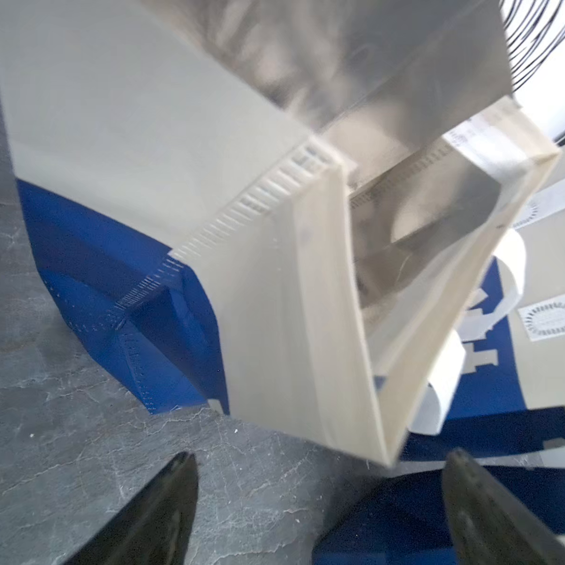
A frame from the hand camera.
[request] How far do the fingertips need to slide left or right to match up with the bag at (244, 252)?
(1) 22 mm left (2) 22 mm right
[reply] (1) 22 mm left
[request] how far in front of the tool tip is the bag at (244, 252), along the approach
Report lengths in millimeters.
[reply] 24 mm
[request] which way in the cam pic up or down so the jaws face the bag at (244, 252)
(1) down (2) up
[reply] (2) up
